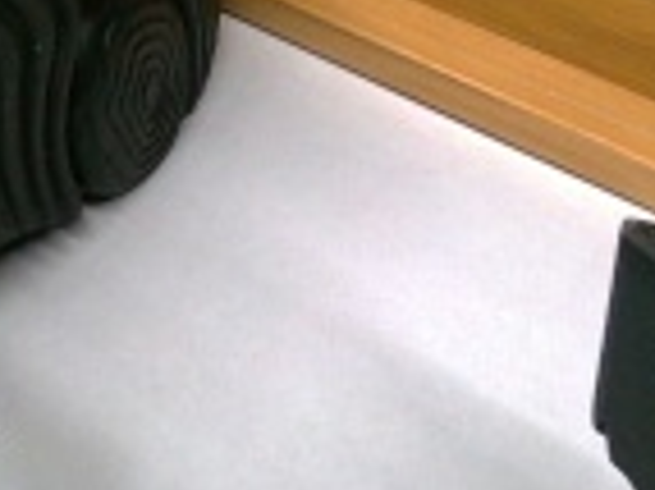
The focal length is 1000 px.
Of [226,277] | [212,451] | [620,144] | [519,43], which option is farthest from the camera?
[519,43]

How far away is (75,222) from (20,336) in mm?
27

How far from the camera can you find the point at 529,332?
0.570ft

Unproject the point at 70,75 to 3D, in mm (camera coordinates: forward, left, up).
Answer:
(155, 41, 27)

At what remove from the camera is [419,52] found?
21.0cm

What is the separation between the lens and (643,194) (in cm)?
19.7

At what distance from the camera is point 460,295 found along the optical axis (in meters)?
0.178

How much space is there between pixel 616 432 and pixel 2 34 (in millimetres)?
97

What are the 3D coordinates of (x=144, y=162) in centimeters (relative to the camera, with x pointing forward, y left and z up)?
(18.3, 3.5, 1.5)

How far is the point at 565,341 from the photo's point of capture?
0.174 metres

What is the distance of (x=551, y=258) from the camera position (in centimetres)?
18.6

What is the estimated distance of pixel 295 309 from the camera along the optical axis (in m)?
0.171

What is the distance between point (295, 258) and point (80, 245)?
0.039m

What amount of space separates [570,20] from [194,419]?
0.439 ft

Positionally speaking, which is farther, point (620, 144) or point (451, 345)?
point (620, 144)

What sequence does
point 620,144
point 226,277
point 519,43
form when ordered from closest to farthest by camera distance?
1. point 226,277
2. point 620,144
3. point 519,43

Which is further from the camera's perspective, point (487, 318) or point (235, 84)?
point (235, 84)

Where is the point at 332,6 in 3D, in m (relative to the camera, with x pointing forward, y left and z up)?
(0.218, 0.000, 0.052)

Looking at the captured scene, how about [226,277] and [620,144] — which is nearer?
[226,277]

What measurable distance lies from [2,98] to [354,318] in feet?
0.225

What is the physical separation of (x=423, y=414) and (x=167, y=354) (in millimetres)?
42

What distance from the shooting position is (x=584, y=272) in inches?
7.27

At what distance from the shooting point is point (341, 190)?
192 mm
